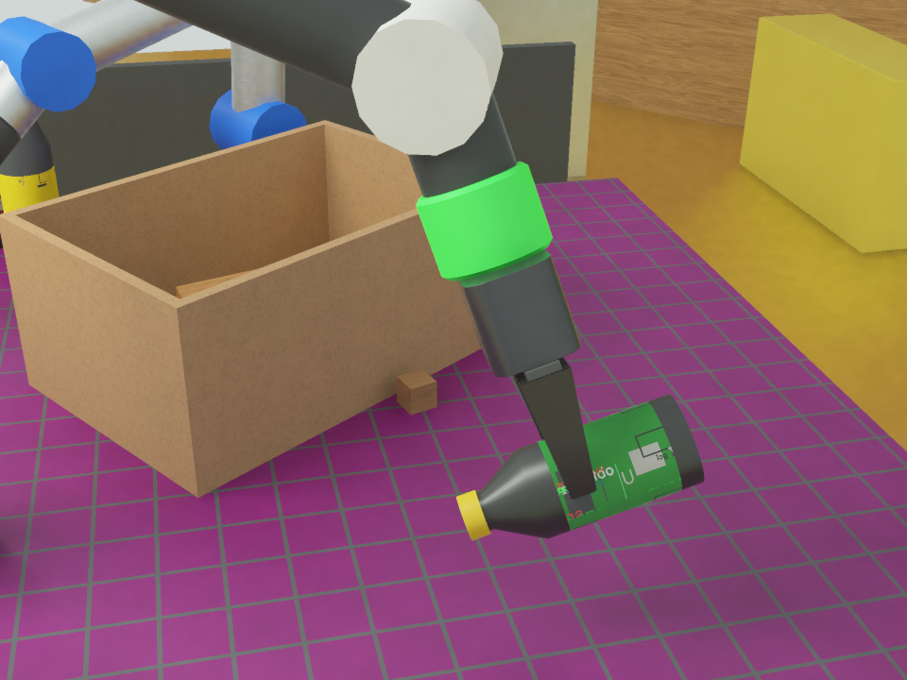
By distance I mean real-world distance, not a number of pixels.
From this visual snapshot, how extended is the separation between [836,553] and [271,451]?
459 mm

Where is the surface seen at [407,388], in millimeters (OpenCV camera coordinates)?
(-41, 44, 1028)

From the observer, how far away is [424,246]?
102.9 cm

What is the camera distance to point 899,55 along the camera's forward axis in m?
3.457

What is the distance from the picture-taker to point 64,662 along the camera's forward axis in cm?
75.8

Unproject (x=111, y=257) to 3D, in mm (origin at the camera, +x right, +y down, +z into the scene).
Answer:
(-322, -78, 1083)

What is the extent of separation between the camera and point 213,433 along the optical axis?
909 millimetres

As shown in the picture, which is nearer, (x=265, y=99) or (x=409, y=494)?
(x=409, y=494)

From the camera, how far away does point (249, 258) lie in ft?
3.979

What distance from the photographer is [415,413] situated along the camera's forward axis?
1037 millimetres

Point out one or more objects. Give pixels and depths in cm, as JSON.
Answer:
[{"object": "bottle", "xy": [621, 466], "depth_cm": 71.2}]

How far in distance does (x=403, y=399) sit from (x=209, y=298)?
0.795ft

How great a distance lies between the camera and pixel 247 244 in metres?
1.203

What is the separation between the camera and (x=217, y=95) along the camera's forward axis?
163.5cm

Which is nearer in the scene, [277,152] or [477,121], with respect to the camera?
[477,121]

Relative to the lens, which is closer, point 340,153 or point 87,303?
point 87,303

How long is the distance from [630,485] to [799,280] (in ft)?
8.950

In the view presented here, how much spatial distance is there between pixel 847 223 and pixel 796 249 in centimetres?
18.7
